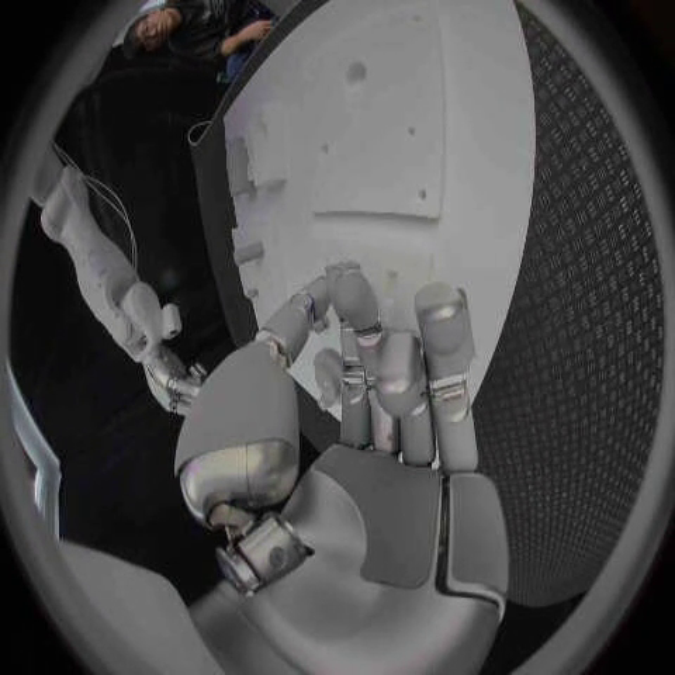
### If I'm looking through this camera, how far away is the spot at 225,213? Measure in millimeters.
Its depth is about 320 mm.

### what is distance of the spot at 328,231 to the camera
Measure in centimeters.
Approximately 15.7 cm.

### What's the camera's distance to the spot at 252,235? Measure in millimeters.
I'd say 235 mm.

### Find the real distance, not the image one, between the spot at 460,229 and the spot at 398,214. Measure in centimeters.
Looks like 4.1 cm.

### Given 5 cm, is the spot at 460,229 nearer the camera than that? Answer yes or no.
no

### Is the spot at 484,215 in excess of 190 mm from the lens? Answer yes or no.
no

